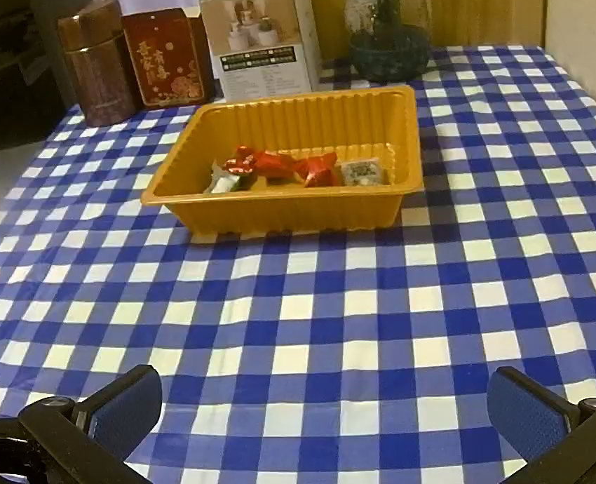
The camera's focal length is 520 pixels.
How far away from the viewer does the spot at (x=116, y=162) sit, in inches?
27.8

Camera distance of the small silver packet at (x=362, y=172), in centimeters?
54.6

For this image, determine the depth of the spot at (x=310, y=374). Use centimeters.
39.0

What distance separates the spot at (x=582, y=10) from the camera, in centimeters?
63.0

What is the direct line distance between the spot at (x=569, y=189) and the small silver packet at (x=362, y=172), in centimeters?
22.5

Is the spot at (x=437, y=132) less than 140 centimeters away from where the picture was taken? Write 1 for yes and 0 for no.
1

